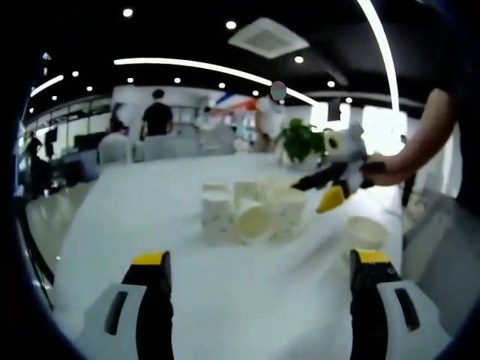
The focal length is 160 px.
Prompt: Does dragging the single cup rightward take it away from the middle of the image?
Response: yes

Prompt: Ranked by vertical place in the image, with rank 1 nearest the top edge, which of the single cup or the potted plant has the lower-numbered rank?
Response: the potted plant

Prompt: If you swept your eyes down from the top edge of the picture, which of the potted plant or the single cup would you come to first?
Response: the potted plant

